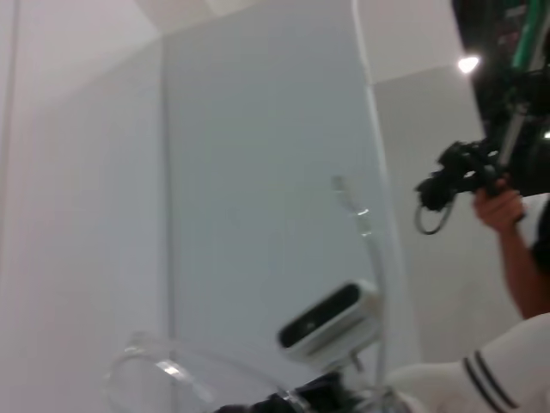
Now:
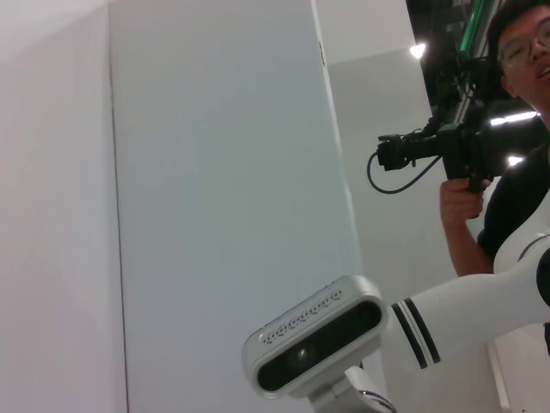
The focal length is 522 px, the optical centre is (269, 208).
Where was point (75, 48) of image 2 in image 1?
[131, 77]
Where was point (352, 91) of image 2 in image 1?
[398, 109]
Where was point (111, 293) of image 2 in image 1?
[163, 307]
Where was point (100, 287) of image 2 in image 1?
[153, 301]
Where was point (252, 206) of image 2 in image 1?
[297, 224]
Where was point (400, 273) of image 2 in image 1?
[449, 292]
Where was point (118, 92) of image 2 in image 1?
[170, 116]
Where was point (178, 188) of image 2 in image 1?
[226, 206]
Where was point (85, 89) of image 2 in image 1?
[141, 115]
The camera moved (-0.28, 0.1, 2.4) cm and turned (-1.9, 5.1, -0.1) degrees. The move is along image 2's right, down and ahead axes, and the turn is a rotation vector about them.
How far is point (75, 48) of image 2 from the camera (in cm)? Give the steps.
Match in image 1: (131, 77)
Lens distortion: small
Without the rotation = (131, 77) rotated by (1.9, -5.1, 0.1) degrees = (79, 54)
Shift in y = 54 − 48 = 6 px, too small to triangulate
Depth by eye ≈ 85.4 cm
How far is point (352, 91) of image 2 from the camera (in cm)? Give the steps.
Match in image 1: (398, 109)
Lens distortion: small
Without the rotation = (398, 109) rotated by (1.9, -5.1, 0.1) degrees = (351, 93)
Shift in y = 93 − 91 = 2 px, too small to triangulate
Depth by eye ≈ 195.2 cm
